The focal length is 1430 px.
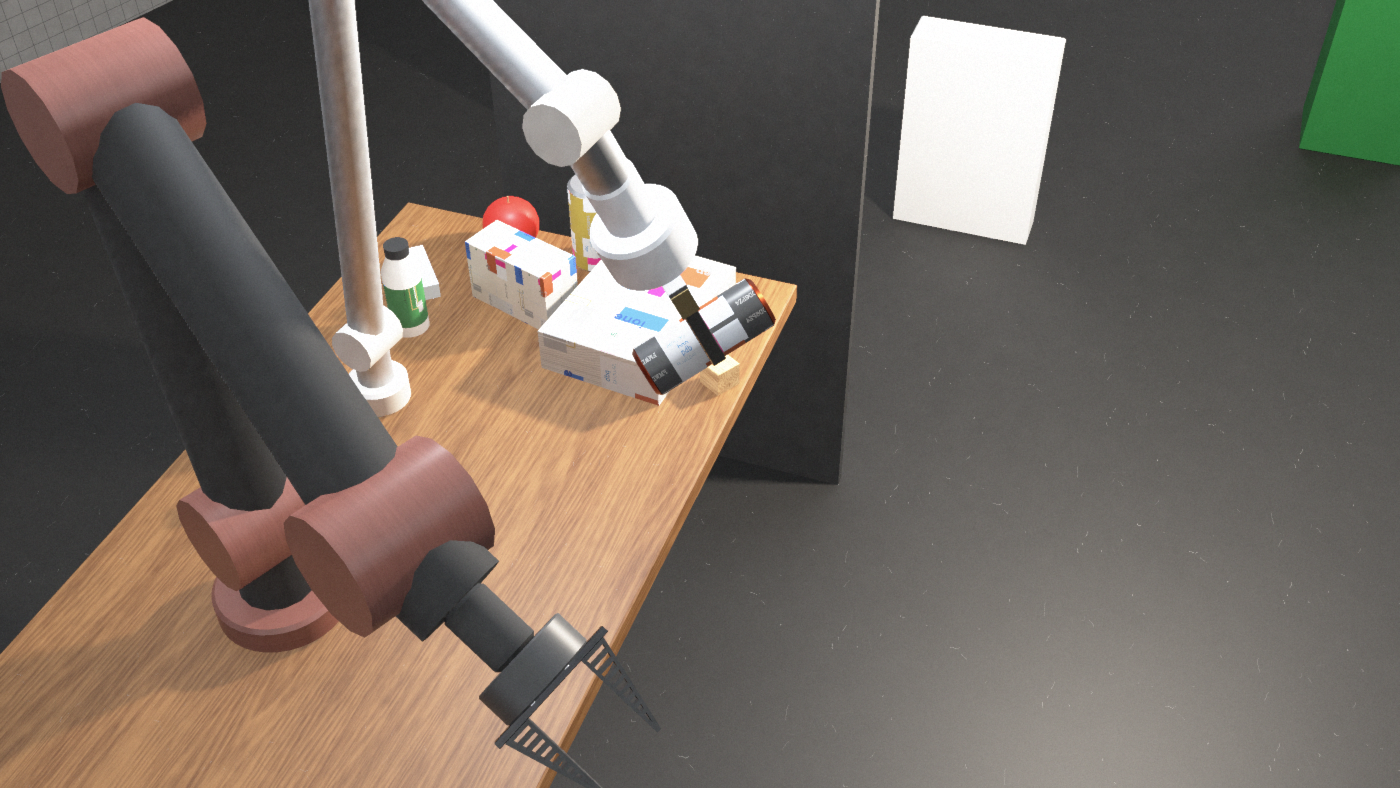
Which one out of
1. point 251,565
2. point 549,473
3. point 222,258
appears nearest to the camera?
point 222,258

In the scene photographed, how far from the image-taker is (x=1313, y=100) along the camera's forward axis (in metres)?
3.188

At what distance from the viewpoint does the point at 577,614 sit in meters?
1.452

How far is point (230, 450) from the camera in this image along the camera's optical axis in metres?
1.283

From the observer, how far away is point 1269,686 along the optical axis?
216.0cm

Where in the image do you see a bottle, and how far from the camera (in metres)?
(404,287), 1.730 metres

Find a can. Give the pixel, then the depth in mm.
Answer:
(685, 350), 1341 mm

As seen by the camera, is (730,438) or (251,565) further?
(730,438)

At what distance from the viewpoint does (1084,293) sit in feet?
9.432

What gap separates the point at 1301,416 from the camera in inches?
102.41

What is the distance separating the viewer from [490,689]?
99.8 cm

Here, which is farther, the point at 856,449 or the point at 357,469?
the point at 856,449

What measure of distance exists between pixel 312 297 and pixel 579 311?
1331 mm

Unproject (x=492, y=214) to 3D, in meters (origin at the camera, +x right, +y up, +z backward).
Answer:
(-0.271, 0.234, -1.871)

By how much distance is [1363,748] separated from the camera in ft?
6.815

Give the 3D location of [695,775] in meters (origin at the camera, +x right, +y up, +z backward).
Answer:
(-0.006, -0.547, -2.054)

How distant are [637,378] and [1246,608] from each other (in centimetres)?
117.2

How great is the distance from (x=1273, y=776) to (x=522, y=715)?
1430mm

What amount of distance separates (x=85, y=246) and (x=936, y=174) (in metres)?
1.792
